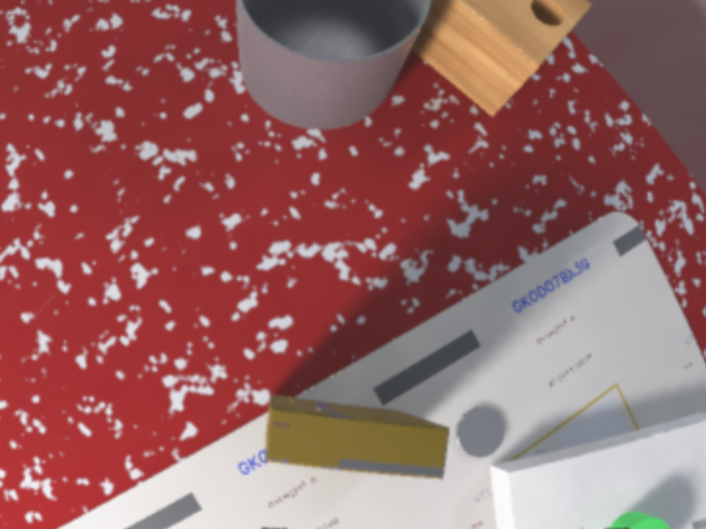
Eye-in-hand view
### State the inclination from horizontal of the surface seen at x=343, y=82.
About 90 deg.

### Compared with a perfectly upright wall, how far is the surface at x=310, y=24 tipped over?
About 90 deg.

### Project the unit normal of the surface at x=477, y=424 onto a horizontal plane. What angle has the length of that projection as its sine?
About 0 deg.

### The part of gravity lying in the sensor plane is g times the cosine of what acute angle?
About 77 deg.

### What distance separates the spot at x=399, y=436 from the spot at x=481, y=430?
About 9.6 cm.

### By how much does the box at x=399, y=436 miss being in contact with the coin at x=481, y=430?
About 2.9 cm.

